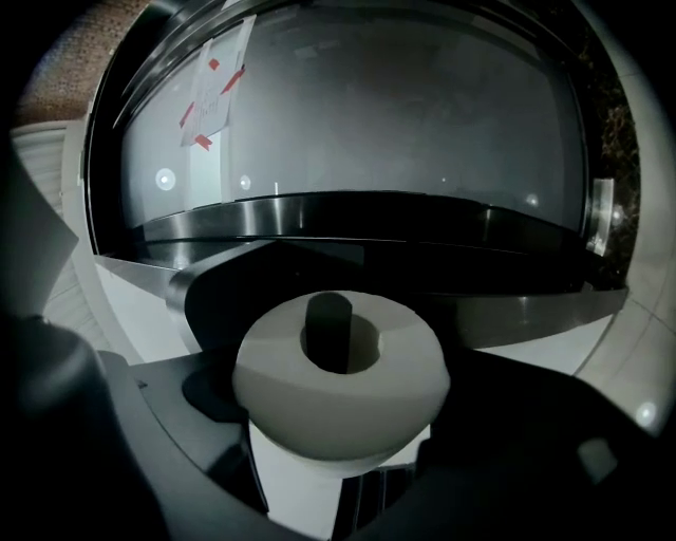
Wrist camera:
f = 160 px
Prompt: Tell me the distance between the camera and point (285, 184). Give it in cm.
Response: Depth: 32.9 centimetres.

Prompt: What's the depth to point (313, 124) (cm)?
Response: Maybe 27.0 centimetres.

Prompt: From the camera, how far is point (264, 176) (cm)?
Response: 32.7 centimetres, roughly.

Prompt: Find the depth of point (341, 137). Give it in cm.
Response: Close to 27.6 centimetres.

Prompt: Depth of point (220, 215) from the viewer (cm)?
Response: Depth: 36.5 centimetres.

Prompt: If I'm looking through this camera, how far away is point (227, 225) (cm)?
Response: Somewhere near 37.2 centimetres.

Prompt: What's the distance from my viewpoint to point (352, 184) (cm)?
Response: Estimated at 31.1 centimetres.

